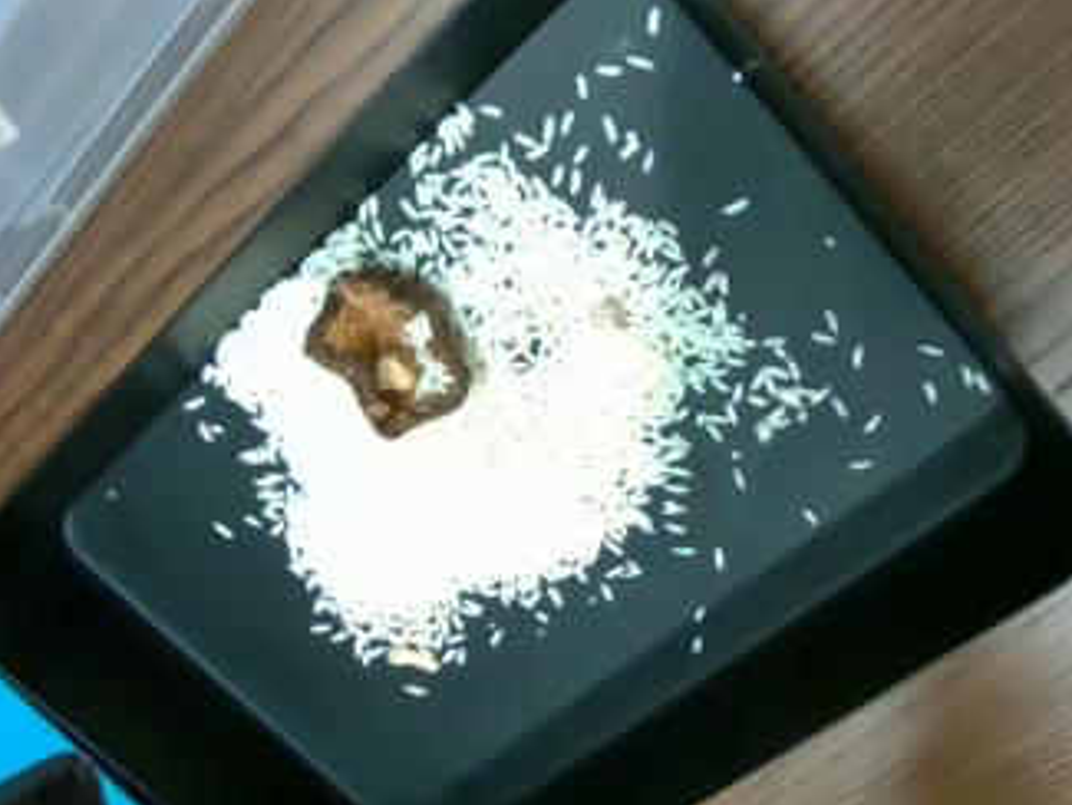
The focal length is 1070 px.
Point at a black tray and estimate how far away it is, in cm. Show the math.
Position in the image: (895, 536)
Edge pixels: (262, 220), (729, 784)
Size in the image = sqrt((729 - 262)^2 + (784 - 220)^2) = 732 px
Physical size: about 19.7 cm
Distance from the camera = focal length * physical size / size in the image = 1070 * 19.7 / 732 = 28.8 cm
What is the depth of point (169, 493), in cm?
32.1
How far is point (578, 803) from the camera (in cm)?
33.6
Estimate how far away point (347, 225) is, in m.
0.28
